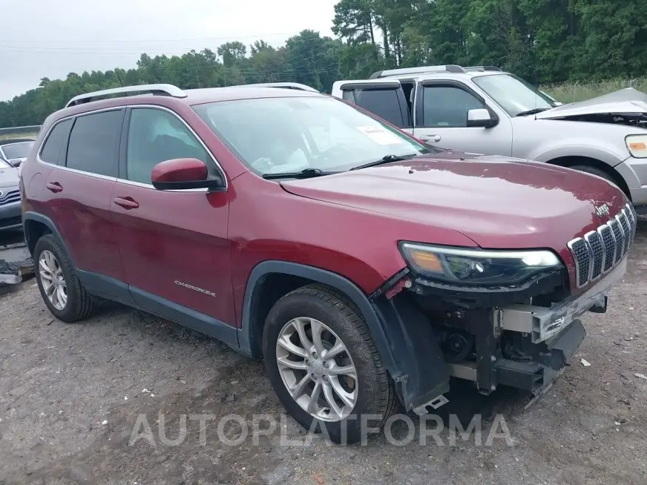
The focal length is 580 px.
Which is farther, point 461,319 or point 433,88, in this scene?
point 433,88

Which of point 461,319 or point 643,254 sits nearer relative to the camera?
point 461,319

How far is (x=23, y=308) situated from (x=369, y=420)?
4318mm

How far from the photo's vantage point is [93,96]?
4.73 meters

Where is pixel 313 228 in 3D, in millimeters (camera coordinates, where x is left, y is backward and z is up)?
(48, -2754, 69)

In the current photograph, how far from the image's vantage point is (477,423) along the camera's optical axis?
3030mm

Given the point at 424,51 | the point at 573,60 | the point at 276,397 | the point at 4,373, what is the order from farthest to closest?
the point at 424,51
the point at 573,60
the point at 4,373
the point at 276,397

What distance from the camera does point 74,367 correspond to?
13.9 ft

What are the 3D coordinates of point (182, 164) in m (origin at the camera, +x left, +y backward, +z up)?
(0.75, -3.09, 0.42)

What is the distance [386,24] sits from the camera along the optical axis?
74.7 m

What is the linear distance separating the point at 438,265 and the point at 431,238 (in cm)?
12

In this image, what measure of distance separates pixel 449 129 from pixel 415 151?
2.94 m

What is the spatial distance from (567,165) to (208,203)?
413cm

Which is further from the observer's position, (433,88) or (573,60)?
(573,60)

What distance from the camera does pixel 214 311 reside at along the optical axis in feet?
11.1

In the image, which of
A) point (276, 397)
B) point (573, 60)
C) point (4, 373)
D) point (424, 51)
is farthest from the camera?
point (424, 51)

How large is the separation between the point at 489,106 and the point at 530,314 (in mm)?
4554

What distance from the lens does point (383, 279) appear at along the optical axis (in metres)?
2.48

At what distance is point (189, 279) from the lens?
3.48 meters

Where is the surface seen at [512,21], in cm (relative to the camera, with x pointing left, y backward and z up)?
(-1801, -5544, 2113)

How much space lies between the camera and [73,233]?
14.6 ft

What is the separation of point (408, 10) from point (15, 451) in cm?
7539

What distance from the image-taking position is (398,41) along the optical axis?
245 ft
